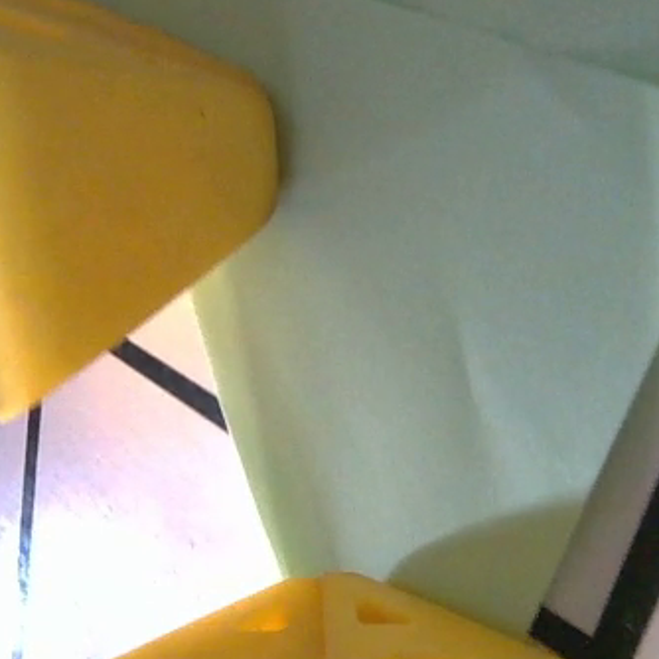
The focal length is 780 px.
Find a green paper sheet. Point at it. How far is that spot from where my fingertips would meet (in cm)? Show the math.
Where the fingertips would meet: pixel (320, 621), depth ~ 9.3 cm
Green paper sheet: pixel (433, 336), depth ~ 8.0 cm
Ahead = object depth - fingertip depth = 8.0 - 9.3 = -1.3 cm
Right of the fingertips ~ 1.1 cm
Down from the fingertips ~ -3.4 cm
Distance = sqrt(ahead**2 + right**2 + down**2) = sqrt((-1.3)**2 + 1.1**2 + (-3.4)**2) = 3.8 cm
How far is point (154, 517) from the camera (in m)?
0.12
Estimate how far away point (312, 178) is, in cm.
8.7
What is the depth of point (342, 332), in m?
0.09
